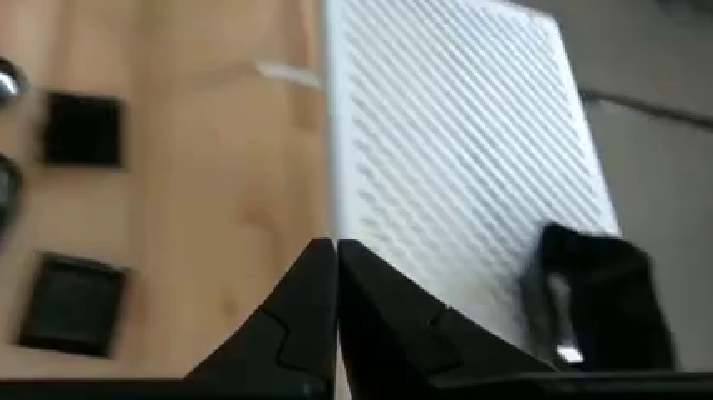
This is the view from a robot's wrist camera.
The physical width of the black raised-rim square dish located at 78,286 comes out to fifty-seven millimetres.
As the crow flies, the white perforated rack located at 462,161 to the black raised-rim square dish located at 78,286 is two hundred seventy-three millimetres.
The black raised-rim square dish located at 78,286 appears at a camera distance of three hundred seventy-two millimetres.
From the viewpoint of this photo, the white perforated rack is three hundred fifty-three millimetres away.
